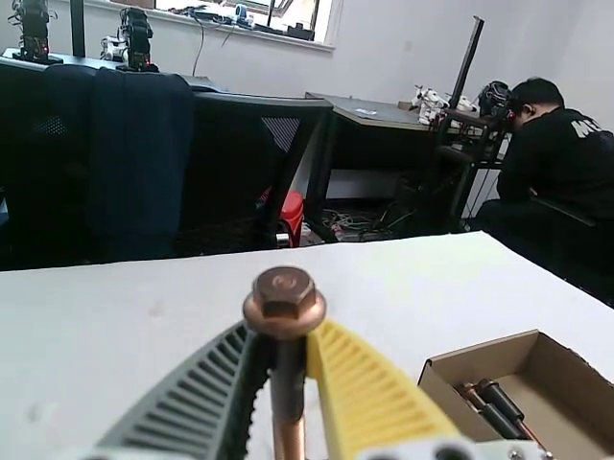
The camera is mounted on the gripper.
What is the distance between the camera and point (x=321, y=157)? Around 258.1 centimeters.
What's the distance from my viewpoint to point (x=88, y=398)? Around 33.7 centimeters.
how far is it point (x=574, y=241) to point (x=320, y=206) Around 139.5 centimeters.
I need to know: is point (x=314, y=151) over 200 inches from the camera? No.
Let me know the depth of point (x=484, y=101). Around 235.6 centimeters.
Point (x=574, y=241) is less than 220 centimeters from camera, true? Yes.
